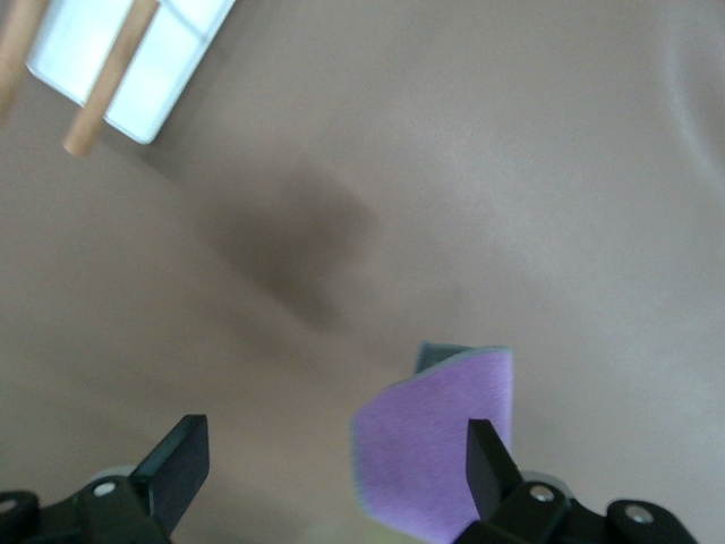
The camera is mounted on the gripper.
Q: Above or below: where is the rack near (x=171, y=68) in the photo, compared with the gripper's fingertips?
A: above
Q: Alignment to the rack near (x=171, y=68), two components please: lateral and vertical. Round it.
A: 15 centimeters to the left, then 22 centimeters up
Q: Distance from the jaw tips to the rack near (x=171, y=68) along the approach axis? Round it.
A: about 22 centimeters
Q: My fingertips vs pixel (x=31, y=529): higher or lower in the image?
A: higher
